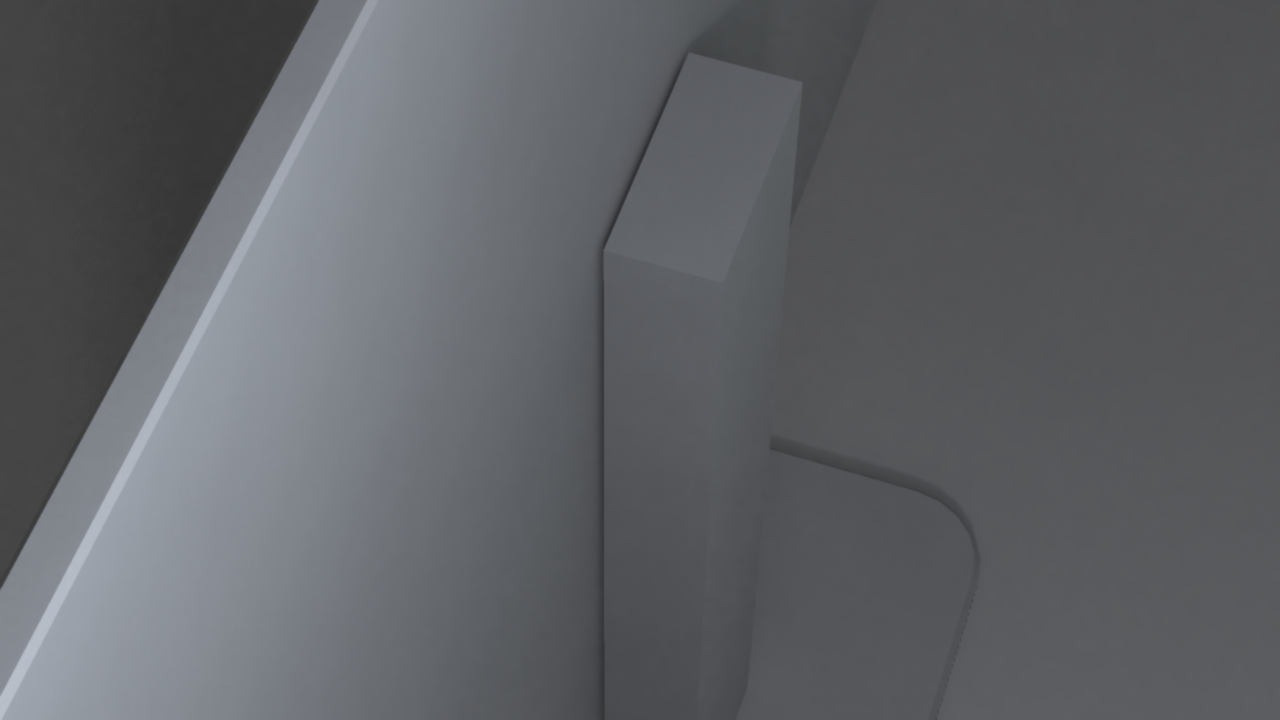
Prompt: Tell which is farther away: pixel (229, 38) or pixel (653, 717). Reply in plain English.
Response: It would be pixel (229, 38).

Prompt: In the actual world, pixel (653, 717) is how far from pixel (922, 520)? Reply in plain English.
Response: It comes to 15.3cm.

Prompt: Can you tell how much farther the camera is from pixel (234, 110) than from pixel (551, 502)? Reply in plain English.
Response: 35.4cm.

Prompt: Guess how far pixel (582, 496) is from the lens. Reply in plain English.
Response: Somewhere near 60.4cm.

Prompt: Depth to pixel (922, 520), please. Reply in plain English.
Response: Approximately 82.5cm.

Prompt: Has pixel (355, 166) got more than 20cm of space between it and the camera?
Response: Yes

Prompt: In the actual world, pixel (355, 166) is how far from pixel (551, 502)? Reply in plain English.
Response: Approximately 20.8cm.

